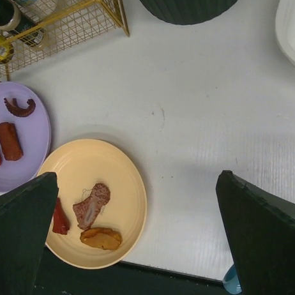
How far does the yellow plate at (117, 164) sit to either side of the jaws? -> left by 3.3 centimeters
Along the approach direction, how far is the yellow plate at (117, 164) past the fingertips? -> 17.1 centimeters
